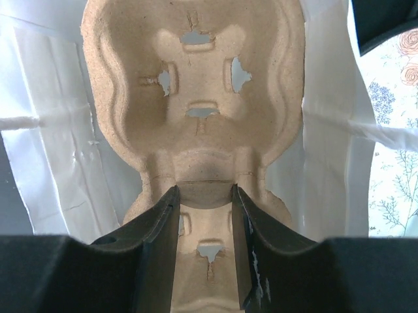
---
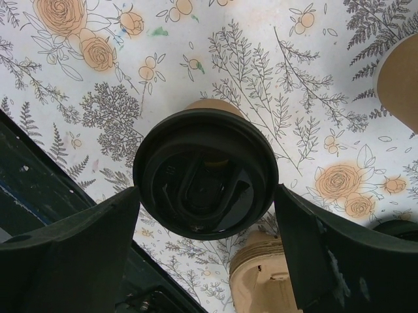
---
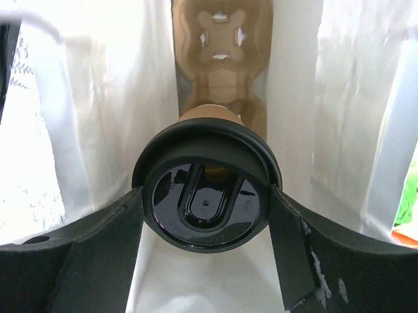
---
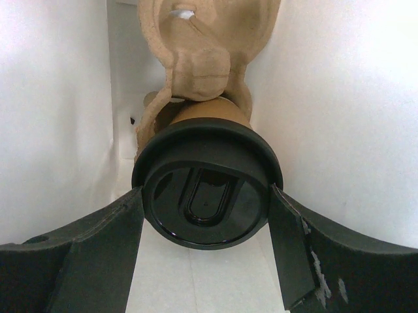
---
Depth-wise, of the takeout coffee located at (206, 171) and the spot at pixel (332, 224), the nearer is the spot at pixel (332, 224).
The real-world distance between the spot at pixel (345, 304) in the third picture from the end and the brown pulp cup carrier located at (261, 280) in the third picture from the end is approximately 9.5 inches.
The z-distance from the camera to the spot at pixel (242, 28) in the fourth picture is 7.5 inches.
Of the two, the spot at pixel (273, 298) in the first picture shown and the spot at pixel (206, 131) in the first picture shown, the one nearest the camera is the spot at pixel (273, 298) in the first picture shown.
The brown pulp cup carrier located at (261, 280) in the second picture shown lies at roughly 11.5 inches from the camera.
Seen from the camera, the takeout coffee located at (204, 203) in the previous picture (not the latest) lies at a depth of 5.8 inches.
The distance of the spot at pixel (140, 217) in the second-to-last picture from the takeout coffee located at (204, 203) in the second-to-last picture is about 1.4 inches.
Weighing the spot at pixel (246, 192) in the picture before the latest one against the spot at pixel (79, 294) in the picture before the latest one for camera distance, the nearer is the spot at pixel (79, 294) in the picture before the latest one.
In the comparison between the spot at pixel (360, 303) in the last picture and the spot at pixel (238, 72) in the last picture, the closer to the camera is the spot at pixel (360, 303) in the last picture.
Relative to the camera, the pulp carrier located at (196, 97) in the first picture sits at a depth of 6.4 inches.
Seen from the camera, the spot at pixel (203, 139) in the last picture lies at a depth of 5.3 inches.
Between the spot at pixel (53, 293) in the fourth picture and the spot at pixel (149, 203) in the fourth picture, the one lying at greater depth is the spot at pixel (149, 203) in the fourth picture.
